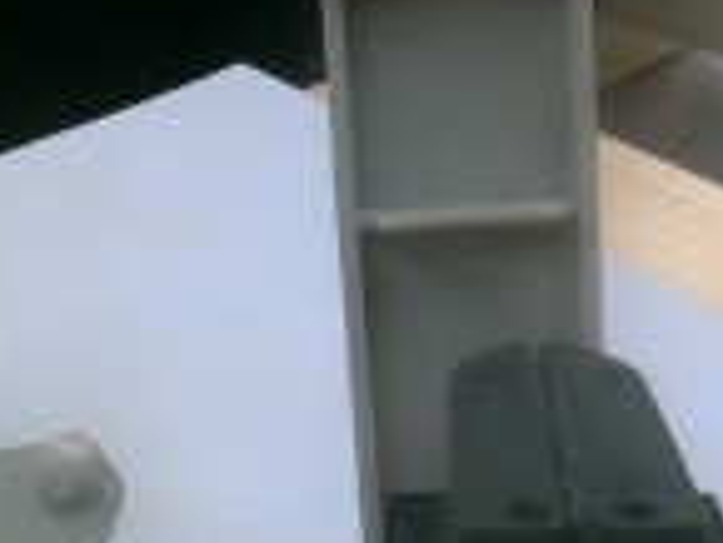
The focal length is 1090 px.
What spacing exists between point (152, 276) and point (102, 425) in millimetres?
73

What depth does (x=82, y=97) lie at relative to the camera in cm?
81.2

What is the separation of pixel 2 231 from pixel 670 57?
184.6 cm

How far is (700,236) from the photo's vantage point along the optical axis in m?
0.416

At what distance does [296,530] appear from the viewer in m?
0.274

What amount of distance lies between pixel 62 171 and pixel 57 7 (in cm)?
37.6

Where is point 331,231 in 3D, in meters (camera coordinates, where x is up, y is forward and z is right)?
(0.013, 0.390, -0.010)

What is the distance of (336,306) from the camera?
0.354 metres

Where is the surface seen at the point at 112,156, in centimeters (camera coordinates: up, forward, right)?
(4.4, 44.2, -9.7)

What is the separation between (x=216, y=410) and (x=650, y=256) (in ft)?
0.601

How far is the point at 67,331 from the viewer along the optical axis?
13.74 inches

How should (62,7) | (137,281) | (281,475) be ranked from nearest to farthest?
(281,475), (137,281), (62,7)

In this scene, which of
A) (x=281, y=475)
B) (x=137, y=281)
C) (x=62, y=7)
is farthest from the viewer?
(x=62, y=7)

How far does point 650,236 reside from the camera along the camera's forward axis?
0.417 meters

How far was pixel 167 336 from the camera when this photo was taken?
345 millimetres

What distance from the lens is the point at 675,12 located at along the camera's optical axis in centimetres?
152.4

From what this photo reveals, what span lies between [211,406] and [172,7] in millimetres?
583

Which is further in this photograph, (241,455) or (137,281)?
(137,281)

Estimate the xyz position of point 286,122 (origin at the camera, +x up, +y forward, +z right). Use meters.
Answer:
(0.061, 0.460, -0.030)

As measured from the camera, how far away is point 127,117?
472mm

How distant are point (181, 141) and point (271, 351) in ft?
0.475
